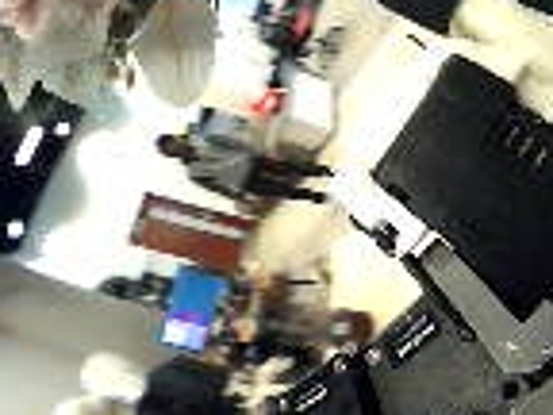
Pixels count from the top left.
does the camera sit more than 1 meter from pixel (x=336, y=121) Yes
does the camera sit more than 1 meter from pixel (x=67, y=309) Yes
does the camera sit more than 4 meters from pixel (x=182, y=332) No
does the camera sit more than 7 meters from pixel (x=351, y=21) No
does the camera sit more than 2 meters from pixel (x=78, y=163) Yes
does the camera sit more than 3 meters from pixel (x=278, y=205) Yes
